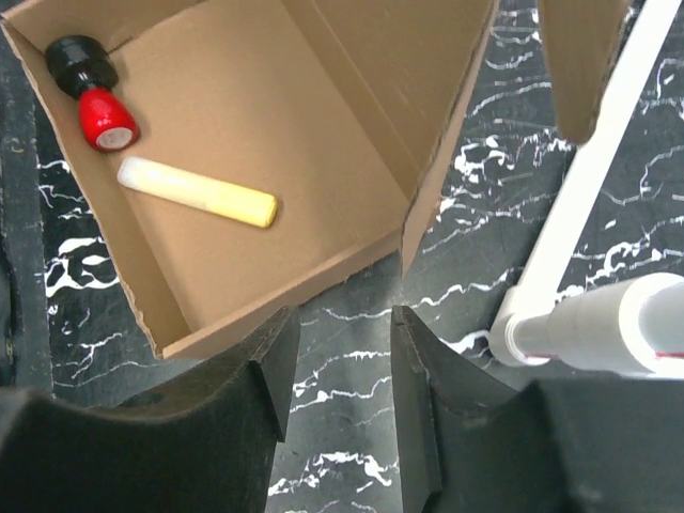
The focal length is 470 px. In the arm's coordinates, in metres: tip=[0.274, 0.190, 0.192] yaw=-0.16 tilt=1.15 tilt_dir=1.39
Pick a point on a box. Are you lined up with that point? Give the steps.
Box: pixel (266, 117)
Where the gripper would land if it went straight down: (343, 356)
Gap right in the picture ≈ -0.058 m
Gap up in the picture ≈ 0.179 m
Picture right, in the arm's axes = (cos(yaw), sin(yaw)) = (cos(-0.16), sin(-0.16)) = (0.987, -0.159)
Picture up, in the arm's axes = (-sin(yaw), cos(yaw)) = (0.159, 0.987)
Move = gap right * picture right + gap up * picture up = -0.058 * (0.987, -0.159) + 0.179 * (0.159, 0.987) = (-0.029, 0.186) m
Goal = tip + move = (0.274, 0.190) + (-0.029, 0.186) = (0.245, 0.376) m
Distance to move = sqrt((-0.029)^2 + 0.186^2) = 0.188 m
Lined up (within 0.02 m)? 0.188 >= 0.02, so no
